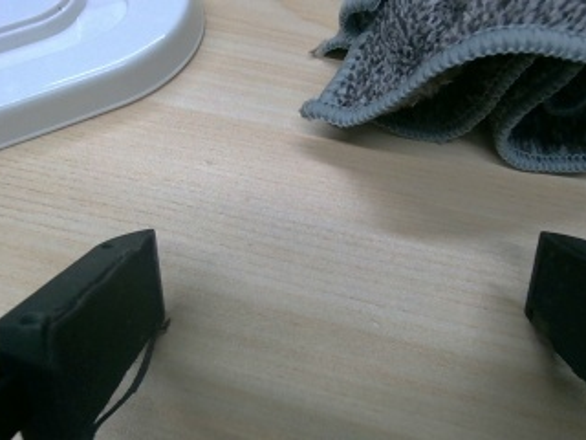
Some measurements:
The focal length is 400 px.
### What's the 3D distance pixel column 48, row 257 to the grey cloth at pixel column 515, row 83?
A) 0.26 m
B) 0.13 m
B) 0.13 m

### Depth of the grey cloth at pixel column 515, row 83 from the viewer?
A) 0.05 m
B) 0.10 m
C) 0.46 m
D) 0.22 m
B) 0.10 m

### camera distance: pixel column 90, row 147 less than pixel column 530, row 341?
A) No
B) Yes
A) No

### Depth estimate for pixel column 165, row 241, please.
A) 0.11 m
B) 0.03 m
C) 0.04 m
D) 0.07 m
A) 0.11 m

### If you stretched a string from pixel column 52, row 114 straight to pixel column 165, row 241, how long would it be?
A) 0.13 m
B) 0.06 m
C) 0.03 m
B) 0.06 m

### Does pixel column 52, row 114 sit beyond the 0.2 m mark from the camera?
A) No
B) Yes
A) No

